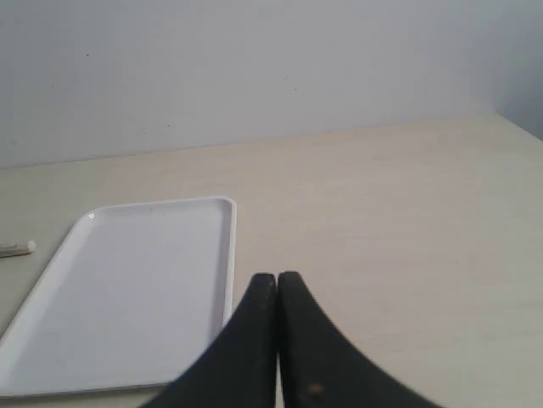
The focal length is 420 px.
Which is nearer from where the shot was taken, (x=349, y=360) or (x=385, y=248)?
(x=349, y=360)

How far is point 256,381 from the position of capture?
68 millimetres

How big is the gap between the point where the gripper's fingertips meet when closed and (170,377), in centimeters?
23.4

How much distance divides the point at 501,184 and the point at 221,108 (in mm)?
413

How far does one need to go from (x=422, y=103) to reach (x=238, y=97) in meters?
0.303

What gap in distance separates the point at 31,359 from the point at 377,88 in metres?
0.577

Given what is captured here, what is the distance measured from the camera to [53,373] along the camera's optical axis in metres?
0.326

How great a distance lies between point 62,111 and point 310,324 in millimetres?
677

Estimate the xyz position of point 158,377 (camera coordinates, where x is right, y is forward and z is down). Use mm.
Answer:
(-84, 315, 142)

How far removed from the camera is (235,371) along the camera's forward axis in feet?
0.232

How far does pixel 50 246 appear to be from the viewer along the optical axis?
0.475m

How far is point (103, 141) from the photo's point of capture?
2.264 feet

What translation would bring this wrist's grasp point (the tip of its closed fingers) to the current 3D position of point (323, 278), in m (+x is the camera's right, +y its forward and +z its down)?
(0.049, 0.275, 0.052)

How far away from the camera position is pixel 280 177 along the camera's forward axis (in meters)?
0.582

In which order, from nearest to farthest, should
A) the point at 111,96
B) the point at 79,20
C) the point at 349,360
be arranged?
1. the point at 349,360
2. the point at 79,20
3. the point at 111,96

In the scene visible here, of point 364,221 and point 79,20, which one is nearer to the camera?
point 364,221

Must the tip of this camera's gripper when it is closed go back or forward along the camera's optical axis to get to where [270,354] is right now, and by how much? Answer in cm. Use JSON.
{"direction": "back", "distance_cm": 3.9}

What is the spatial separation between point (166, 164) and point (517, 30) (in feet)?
1.886

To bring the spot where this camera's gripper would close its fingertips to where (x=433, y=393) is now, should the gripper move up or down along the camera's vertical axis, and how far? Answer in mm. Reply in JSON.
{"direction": "down", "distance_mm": 109}

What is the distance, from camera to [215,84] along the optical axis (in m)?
0.651

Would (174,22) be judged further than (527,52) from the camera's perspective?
No

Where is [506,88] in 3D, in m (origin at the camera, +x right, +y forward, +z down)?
(0.388, 0.694, -0.162)

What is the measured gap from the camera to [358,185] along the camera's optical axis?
542 mm

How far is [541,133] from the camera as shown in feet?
2.451

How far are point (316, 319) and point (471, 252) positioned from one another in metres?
0.374

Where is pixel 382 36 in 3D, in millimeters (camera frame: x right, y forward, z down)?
(167, 630, -226)

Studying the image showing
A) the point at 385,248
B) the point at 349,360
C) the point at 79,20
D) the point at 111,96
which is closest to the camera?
the point at 349,360
